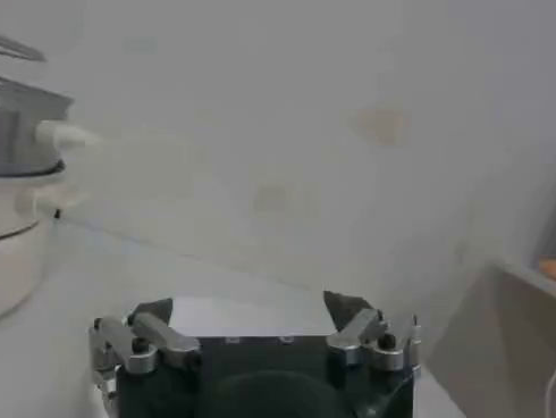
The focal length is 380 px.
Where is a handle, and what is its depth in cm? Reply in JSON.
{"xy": [62, 135], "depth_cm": 33.4}
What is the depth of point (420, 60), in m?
0.587
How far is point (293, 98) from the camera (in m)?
0.607
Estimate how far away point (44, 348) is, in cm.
35.9
